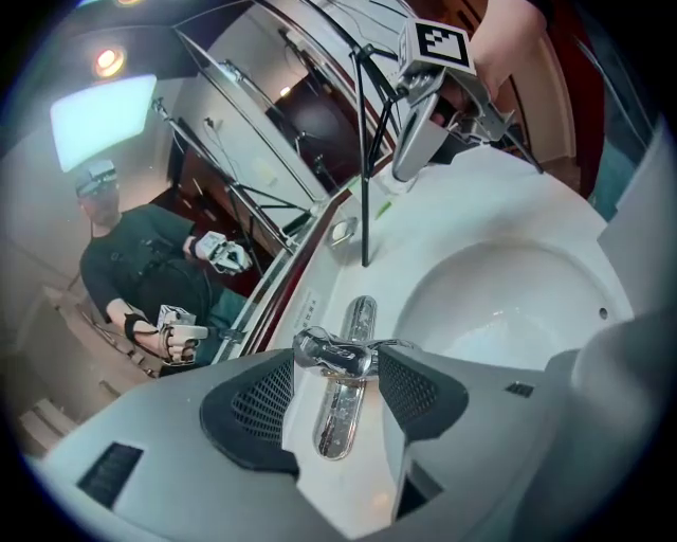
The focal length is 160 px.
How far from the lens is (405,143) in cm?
14.5

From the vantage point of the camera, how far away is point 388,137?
51.5 cm

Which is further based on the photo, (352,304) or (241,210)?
(241,210)

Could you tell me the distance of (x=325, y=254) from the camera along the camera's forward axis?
0.395 metres

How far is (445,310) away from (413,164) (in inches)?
8.39

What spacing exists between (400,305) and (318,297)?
0.170 m

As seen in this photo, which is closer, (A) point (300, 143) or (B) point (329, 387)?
(B) point (329, 387)

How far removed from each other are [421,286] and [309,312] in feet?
0.718

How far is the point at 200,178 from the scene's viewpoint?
1.201 metres

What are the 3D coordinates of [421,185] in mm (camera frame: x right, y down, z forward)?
(307, -298, 494)

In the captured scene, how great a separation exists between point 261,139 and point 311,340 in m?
0.936

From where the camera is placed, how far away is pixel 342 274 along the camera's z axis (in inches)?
16.45

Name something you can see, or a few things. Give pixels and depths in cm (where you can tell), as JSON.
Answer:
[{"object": "basin", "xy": [507, 307]}, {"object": "handle lever", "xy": [332, 355], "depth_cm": 14.8}]

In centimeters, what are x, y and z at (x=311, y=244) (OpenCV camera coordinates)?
(-5.7, -5.8, 36.7)

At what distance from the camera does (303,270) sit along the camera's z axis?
0.324m

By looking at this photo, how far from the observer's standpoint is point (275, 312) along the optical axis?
9.92 inches

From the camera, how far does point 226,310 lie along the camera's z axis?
0.672m

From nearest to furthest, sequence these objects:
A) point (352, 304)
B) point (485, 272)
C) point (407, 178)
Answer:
point (407, 178)
point (485, 272)
point (352, 304)
